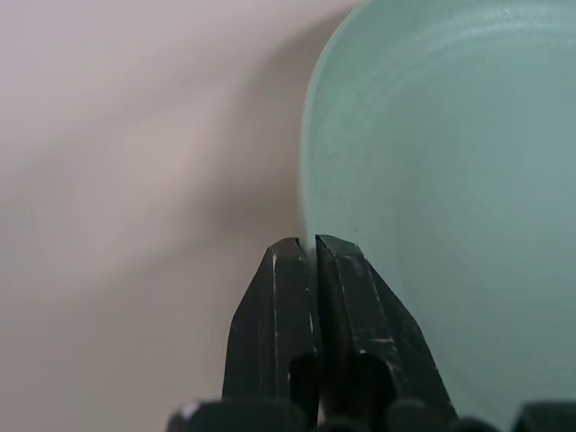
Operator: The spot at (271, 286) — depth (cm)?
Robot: approximately 7.4 cm
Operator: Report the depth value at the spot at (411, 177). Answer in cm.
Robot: approximately 12.8 cm
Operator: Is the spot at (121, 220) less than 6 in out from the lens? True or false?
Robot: true
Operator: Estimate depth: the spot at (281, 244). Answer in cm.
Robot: approximately 8.7 cm
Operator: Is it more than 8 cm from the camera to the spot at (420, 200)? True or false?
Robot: true
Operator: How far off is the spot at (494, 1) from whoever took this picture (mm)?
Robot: approximately 144 mm
